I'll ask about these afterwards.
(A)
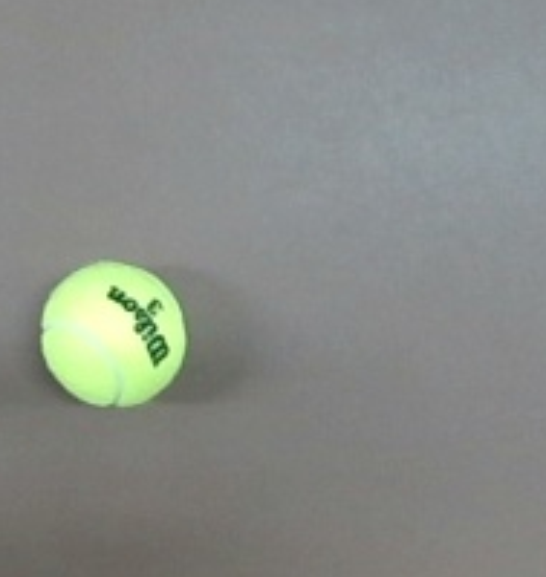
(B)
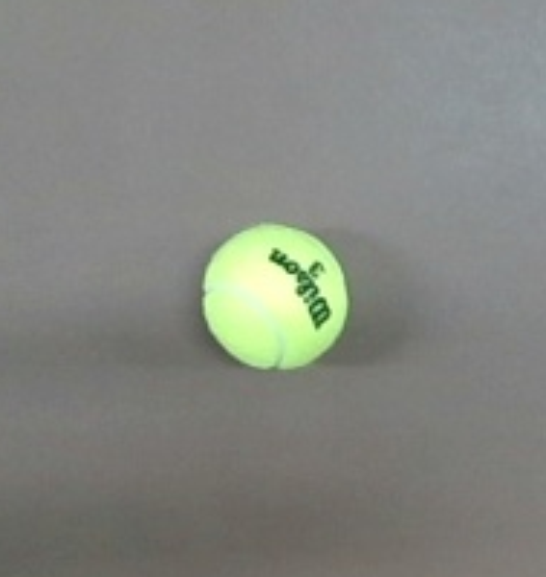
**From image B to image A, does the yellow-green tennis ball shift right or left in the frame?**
left

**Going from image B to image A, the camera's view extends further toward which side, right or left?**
right

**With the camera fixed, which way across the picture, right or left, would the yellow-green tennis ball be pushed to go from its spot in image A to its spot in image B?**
right

